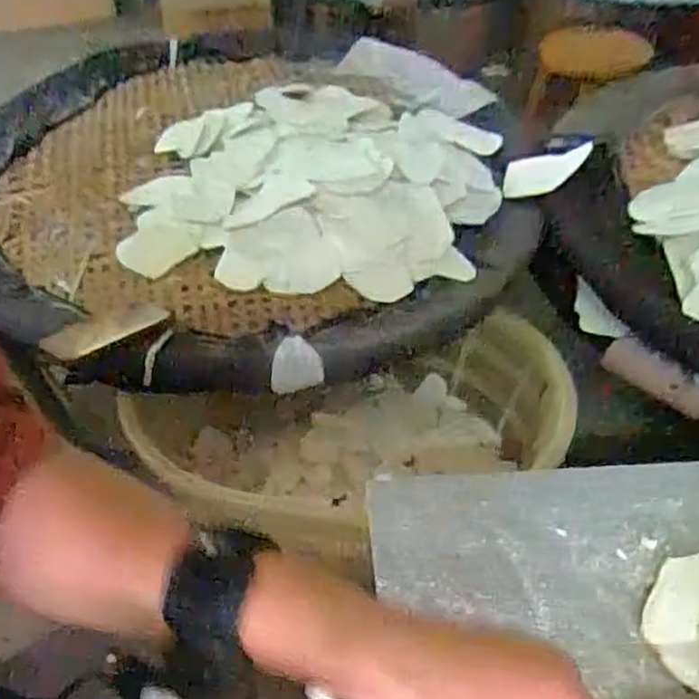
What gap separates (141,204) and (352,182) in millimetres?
329

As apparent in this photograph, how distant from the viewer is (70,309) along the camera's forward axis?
1.00 meters

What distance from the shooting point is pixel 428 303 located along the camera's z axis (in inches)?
41.46

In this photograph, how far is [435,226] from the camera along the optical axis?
43.39 inches

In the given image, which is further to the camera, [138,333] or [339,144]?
[339,144]

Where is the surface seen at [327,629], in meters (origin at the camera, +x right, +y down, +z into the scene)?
(-0.010, 0.111, 0.268)

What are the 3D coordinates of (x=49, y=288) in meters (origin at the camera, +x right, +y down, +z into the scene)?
(-0.433, -0.078, 1.027)

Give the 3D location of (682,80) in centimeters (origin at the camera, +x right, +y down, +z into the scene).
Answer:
(55.8, -43.6, 144.3)

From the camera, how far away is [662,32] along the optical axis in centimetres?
226.3

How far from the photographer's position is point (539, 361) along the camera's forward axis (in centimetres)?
108.9

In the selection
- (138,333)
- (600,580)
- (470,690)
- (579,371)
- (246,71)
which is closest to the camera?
(470,690)

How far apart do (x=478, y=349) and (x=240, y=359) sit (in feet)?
1.25

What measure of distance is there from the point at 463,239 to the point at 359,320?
234mm

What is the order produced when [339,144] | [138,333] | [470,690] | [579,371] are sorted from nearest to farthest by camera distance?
[470,690] < [138,333] < [579,371] < [339,144]

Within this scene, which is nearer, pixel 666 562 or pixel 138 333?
pixel 666 562

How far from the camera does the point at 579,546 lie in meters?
0.46

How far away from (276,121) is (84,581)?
1.11 metres

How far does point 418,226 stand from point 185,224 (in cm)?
34.1

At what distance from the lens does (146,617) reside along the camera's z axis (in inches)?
11.11

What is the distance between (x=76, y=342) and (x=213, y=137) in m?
0.50

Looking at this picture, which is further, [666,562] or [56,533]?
[666,562]

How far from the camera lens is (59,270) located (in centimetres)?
104.2

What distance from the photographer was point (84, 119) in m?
1.41
